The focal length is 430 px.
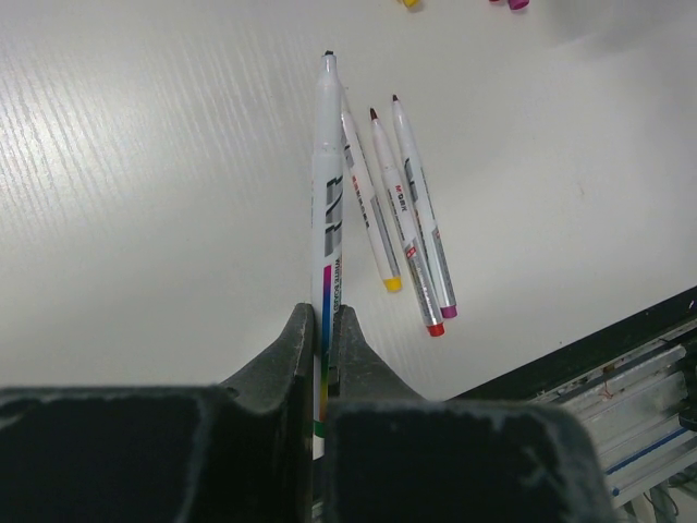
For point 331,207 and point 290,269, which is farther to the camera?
point 290,269

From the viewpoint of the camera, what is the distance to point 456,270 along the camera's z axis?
25.8 cm

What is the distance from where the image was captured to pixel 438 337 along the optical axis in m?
0.257

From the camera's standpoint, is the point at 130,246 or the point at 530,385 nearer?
the point at 130,246

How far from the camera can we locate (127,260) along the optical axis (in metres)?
0.210

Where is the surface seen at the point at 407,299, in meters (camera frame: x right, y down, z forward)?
(0.035, 0.020, 0.250)

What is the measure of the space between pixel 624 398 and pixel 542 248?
12.6cm

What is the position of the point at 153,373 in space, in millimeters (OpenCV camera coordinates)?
(-99, 55, 215)

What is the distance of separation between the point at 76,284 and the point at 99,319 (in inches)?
0.78

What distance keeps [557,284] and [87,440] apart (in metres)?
0.291

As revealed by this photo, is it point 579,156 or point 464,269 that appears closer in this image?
point 464,269

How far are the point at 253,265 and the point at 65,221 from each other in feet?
0.298

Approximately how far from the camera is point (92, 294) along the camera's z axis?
207 millimetres

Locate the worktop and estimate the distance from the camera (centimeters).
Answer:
(131,218), 21.0 centimeters

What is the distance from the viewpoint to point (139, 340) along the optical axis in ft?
0.699

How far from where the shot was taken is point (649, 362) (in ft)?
0.994

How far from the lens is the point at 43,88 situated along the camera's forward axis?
199 mm

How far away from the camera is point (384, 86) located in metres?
0.243
